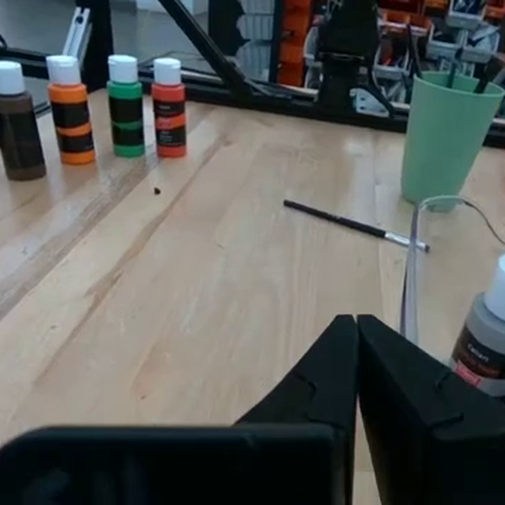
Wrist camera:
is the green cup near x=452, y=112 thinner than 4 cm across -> no
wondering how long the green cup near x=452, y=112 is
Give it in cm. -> roughly 12.1 cm
